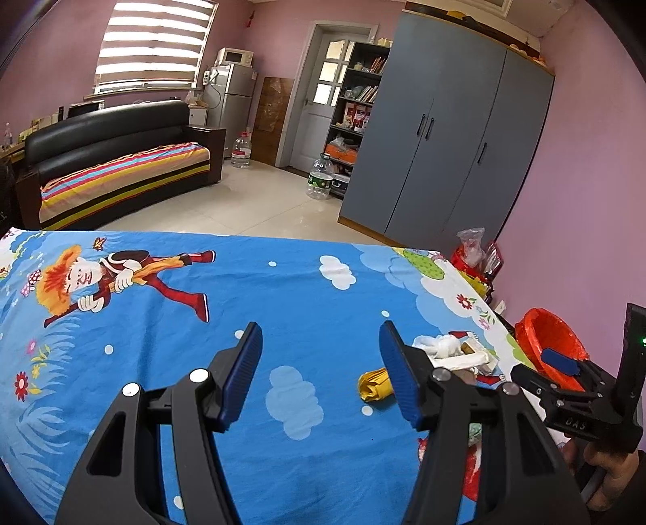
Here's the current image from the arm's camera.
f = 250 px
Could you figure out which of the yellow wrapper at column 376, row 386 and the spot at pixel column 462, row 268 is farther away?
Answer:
the spot at pixel column 462, row 268
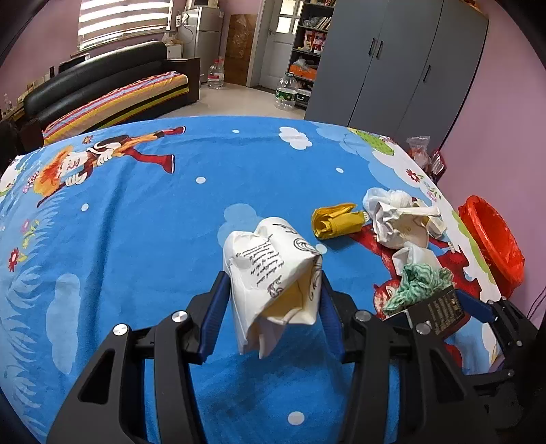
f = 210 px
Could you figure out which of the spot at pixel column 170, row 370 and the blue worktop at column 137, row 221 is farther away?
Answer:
the blue worktop at column 137, row 221
